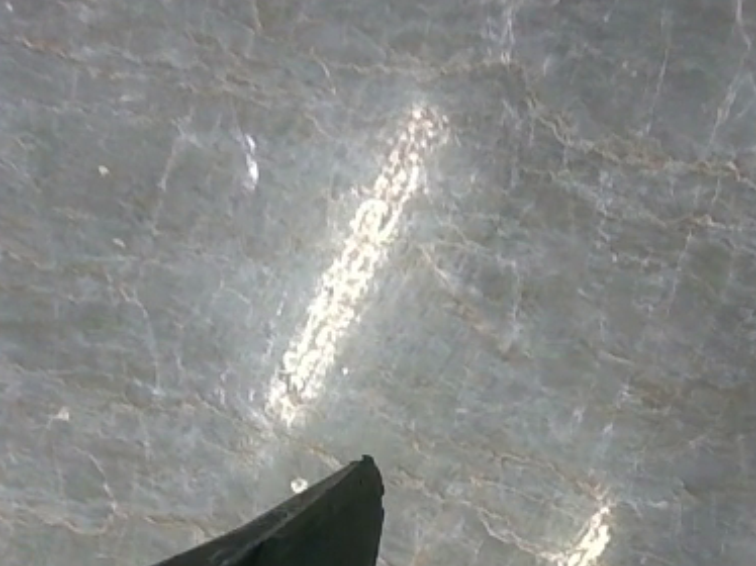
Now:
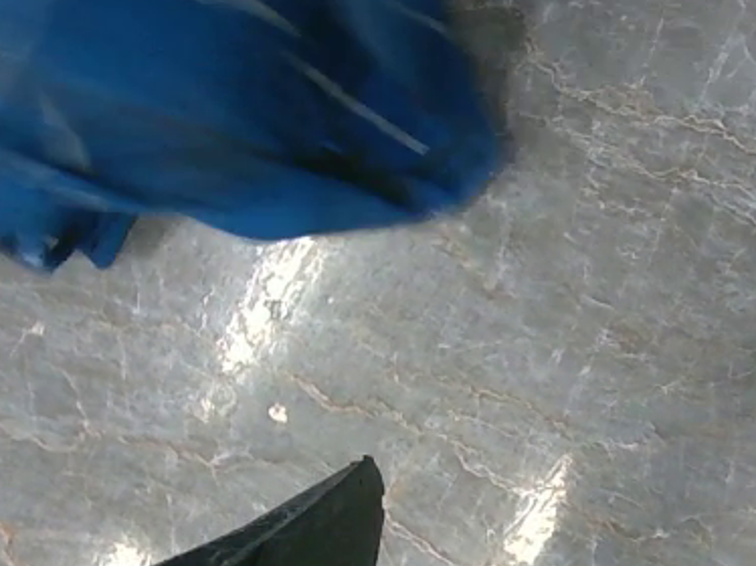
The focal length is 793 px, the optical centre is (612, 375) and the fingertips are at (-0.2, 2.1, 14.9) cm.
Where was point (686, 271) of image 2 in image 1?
[706, 321]
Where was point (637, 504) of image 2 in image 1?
[670, 563]
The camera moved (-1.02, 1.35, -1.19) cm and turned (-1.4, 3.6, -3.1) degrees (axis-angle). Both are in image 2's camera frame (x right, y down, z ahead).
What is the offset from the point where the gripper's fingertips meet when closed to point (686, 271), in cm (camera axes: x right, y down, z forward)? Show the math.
Match in image 1: (706, 321)
Lens distortion: small
Corrected for the turn = (706, 321) rotated by (1.4, -3.6, 3.1) degrees = (659, 306)
Parallax in y = 306 - 271 = 35 px
Pixels from centre = 306 - 375 = -69 px
Depth = (focal length * move down - pixels from centre * move ahead) / parallax = (793 * 1.35 - (-69) * (-1.19)) / 35 = (1070.55 - 82.11) / 35 = 988.44 / 35 = 28.2 cm
Right of the camera = (x - centre x) * depth / focal length = (686 - 612) * 28.2 / 793 = 2.6 cm
Down from the camera = (y - centre y) * depth / focal length = (271 - 375) * 28.2 / 793 = -3.7 cm
From the fingertips = (right, down, depth) - fingertips = (2.6, -3.7, 28.2) - (-0.2, 2.1, 14.9) = (2.8, -5.8, 13.3) cm
Between the fingers? no
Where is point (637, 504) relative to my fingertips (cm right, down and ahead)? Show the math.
Match in image 1: (670, 563)
Lens distortion: small
Corrected for the turn = (670, 563) rotated by (1.4, -3.6, 3.1) degrees = (610, 544)
Parallax in y = 544 - 504 = 40 px
Pixels from centre = 544 - 375 = 169 px
Depth = (focal length * move down - pixels from centre * move ahead) / parallax = (793 * 1.35 - 169 * (-1.19)) / 40 = (1070.55 - (-201.11)) / 40 = 1271.66 / 40 = 31.8 cm
Right of the camera = (x - centre x) * depth / focal length = (637 - 612) * 31.8 / 793 = 1.0 cm
Down from the camera = (y - centre y) * depth / focal length = (504 - 375) * 31.8 / 793 = 5.2 cm
From the fingertips = (right, down, depth) - fingertips = (1.0, 5.2, 31.8) - (-0.2, 2.1, 14.9) = (1.2, 3.1, 16.9) cm
Between the fingers? no
